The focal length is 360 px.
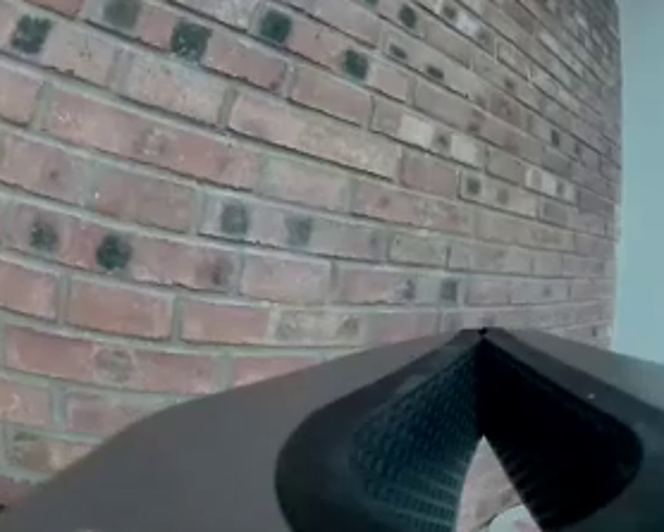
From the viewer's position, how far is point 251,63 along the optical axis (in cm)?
39.9

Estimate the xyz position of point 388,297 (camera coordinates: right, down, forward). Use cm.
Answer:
(7.7, 4.5, 52.5)

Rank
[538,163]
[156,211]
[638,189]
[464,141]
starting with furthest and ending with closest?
[638,189] → [538,163] → [464,141] → [156,211]

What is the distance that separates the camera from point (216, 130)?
15.78 inches

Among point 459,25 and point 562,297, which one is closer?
point 459,25

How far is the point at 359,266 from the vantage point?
1.637 ft

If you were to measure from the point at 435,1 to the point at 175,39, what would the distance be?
0.407 m

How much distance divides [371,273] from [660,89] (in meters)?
1.067

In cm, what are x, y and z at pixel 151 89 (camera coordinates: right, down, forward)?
(-20.2, -16.9, 36.6)

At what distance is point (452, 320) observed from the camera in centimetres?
58.5

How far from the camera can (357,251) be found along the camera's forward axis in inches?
19.49

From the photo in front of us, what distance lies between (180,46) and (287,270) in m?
0.279

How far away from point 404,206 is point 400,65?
0.696ft

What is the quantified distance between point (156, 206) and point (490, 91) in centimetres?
55.1

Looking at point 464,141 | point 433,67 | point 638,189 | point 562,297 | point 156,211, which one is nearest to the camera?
point 156,211

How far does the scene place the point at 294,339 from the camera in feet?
1.563

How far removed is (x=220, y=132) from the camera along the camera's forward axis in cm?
40.3

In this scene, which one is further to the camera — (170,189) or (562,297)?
(562,297)

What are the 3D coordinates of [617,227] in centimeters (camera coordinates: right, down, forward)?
(81.5, -6.9, 83.7)

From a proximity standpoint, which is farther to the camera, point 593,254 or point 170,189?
point 593,254

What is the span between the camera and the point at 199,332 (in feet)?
1.412

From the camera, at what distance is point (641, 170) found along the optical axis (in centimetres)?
77.8

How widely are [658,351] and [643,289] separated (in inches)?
7.35
